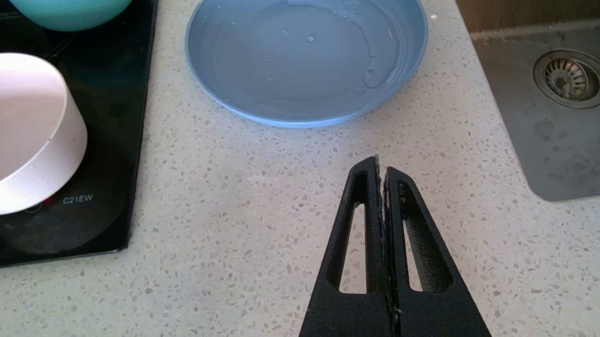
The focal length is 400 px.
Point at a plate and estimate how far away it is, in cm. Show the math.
Location: (307, 44)
Opposite edges: (185, 45), (426, 45)
Apparent size = 426 - 185 = 241 px
Real size ~ 20.2 cm
Depth = focal length * real size / apparent size = 400 * 20.2 / 241 = 33.5 cm
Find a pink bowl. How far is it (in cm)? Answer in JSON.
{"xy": [4, 130], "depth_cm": 32.4}
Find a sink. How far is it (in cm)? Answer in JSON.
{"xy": [592, 135], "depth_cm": 57.9}
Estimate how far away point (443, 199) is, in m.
0.296
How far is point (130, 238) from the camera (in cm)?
29.2
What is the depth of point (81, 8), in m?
0.351
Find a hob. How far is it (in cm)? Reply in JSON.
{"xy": [34, 235], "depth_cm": 29.4}
